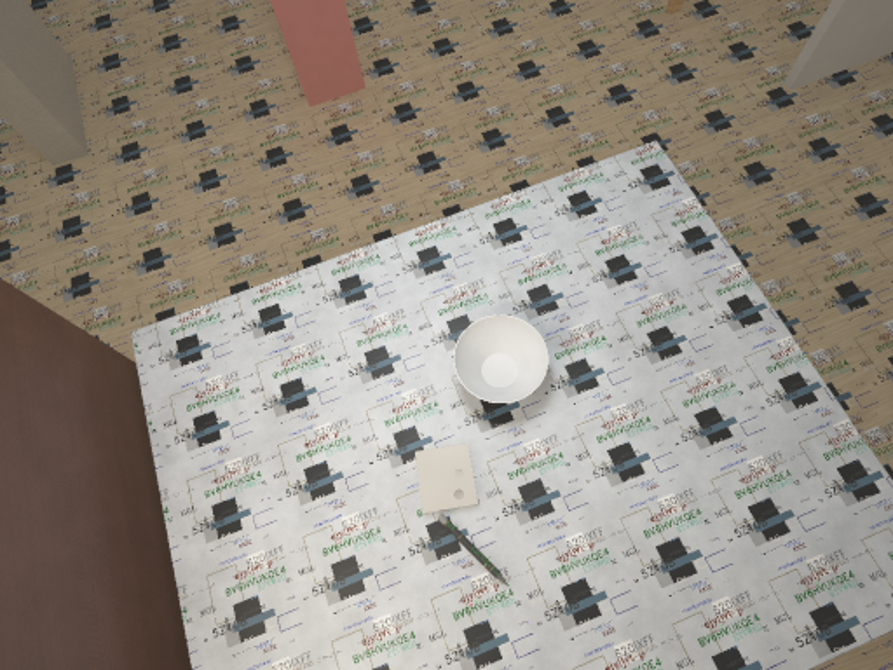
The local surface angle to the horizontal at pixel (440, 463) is 0°.
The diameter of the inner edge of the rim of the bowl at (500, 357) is 150mm.
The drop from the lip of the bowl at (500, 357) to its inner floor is 62mm.
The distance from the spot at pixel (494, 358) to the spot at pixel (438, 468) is 213mm.
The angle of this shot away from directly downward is 23°.
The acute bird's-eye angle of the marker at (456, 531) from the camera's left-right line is 44°.
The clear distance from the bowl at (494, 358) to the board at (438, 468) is 80mm.
